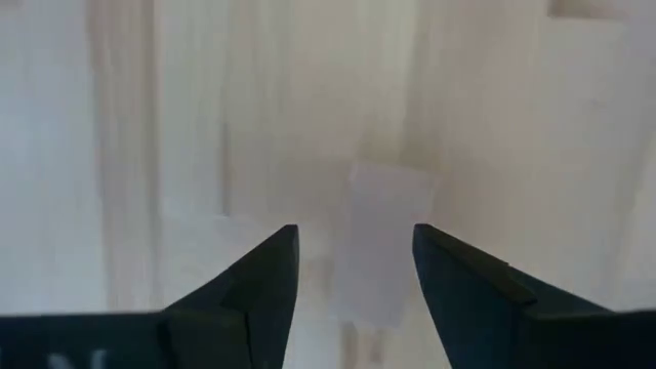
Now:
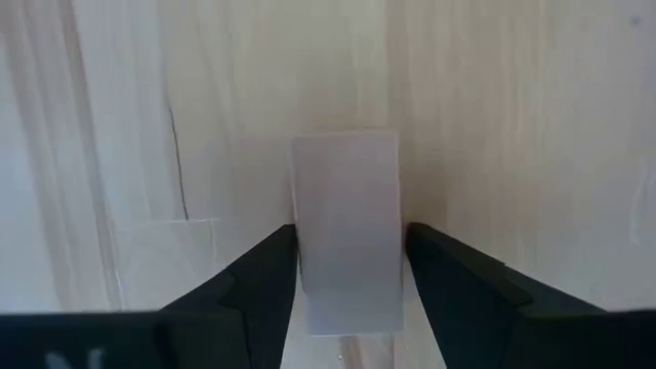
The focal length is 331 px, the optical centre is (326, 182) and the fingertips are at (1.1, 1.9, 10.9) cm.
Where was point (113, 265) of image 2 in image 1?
[157, 256]
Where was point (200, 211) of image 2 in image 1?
[240, 212]
